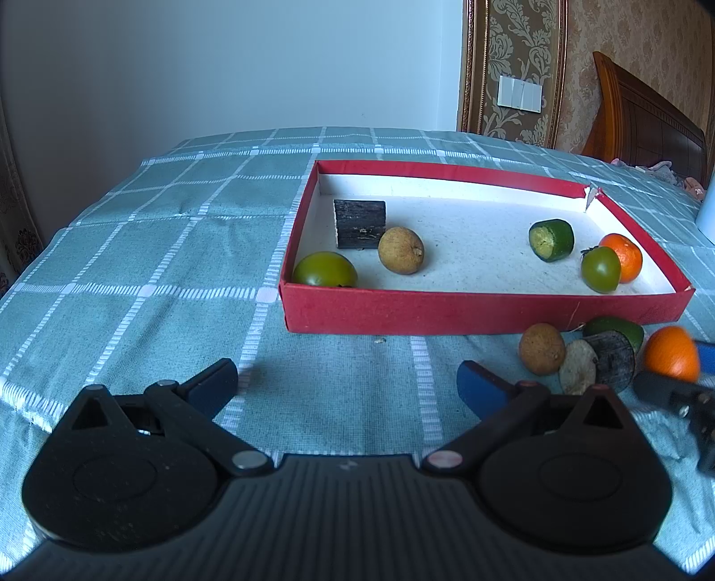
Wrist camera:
<question>Depth of the surface at (483,97) from the viewer in centimeters?</question>
<answer>73.3 cm</answer>
<question>How much depth separates the surface at (355,453) from the surface at (128,204) in centimeters?</question>
<answer>20.5 cm</answer>
<question>What is the depth value of the surface at (412,150) in centimeters?</question>
<answer>45.4 cm</answer>
<question>Can you tell how much farther the camera is from the surface at (267,17) than from the surface at (584,320) in centimeters?</question>
<answer>41.2 cm</answer>
<question>What's the camera's distance to the surface at (175,406) in centimeters?</question>
<answer>7.8 cm</answer>
